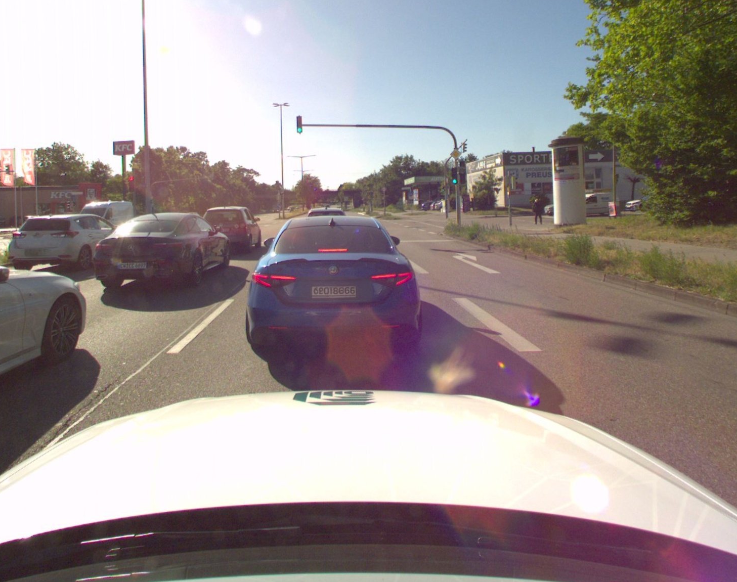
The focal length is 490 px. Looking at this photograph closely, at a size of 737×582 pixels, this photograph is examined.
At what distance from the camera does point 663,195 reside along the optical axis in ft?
52.8

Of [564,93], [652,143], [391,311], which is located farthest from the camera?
[564,93]

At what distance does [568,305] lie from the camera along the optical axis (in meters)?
7.84

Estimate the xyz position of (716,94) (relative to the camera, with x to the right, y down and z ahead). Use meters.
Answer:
(9.75, -5.53, 14.03)

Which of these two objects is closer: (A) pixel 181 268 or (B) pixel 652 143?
(A) pixel 181 268

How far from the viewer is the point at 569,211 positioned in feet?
74.9

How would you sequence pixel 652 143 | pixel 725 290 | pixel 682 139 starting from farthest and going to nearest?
pixel 652 143
pixel 682 139
pixel 725 290

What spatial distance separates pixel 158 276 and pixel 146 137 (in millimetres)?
19109

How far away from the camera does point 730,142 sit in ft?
43.9

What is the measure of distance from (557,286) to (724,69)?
399 inches

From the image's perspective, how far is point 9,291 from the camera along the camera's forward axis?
3995 mm

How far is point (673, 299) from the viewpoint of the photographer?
8.45 m

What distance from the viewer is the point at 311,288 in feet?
15.5

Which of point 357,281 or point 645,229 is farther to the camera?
point 645,229

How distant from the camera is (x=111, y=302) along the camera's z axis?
8017 mm

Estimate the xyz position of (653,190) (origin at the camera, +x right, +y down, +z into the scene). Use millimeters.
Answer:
(9345, -3362, 16827)

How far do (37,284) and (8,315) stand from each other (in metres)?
0.57

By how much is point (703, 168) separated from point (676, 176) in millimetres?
1906

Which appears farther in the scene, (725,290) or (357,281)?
(725,290)

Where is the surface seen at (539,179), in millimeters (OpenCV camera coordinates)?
(18911, -12493, 55532)

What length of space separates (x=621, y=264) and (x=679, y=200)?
6749mm

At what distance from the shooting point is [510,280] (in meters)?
10.3

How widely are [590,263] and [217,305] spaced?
8.02 meters
